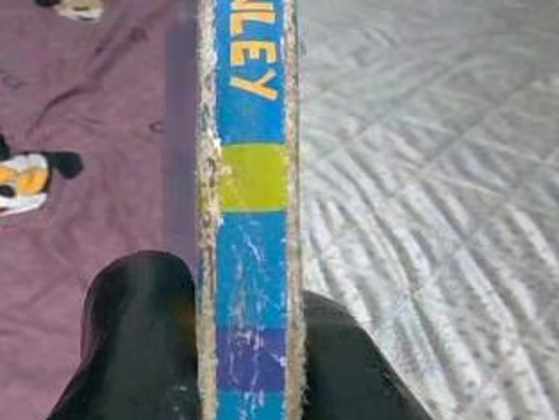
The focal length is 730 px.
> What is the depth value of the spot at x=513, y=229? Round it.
Looks like 75 centimetres.
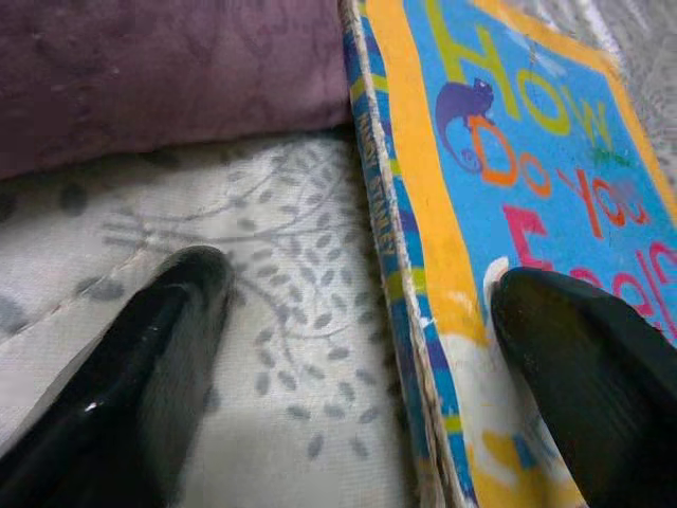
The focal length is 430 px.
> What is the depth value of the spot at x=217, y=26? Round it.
Looks like 9 centimetres.
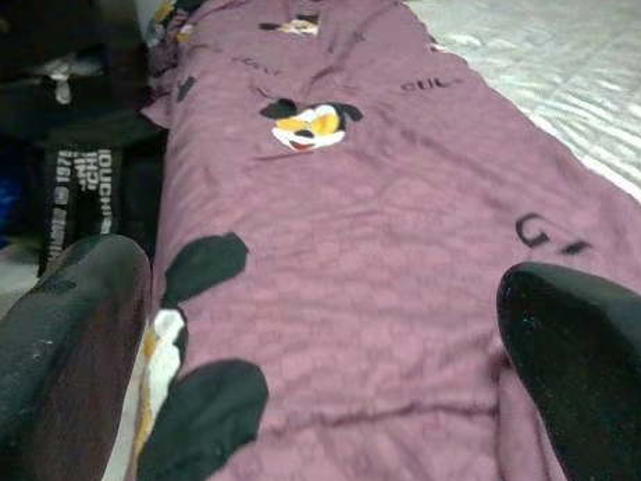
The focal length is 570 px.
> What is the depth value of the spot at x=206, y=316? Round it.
Looks like 42 centimetres.
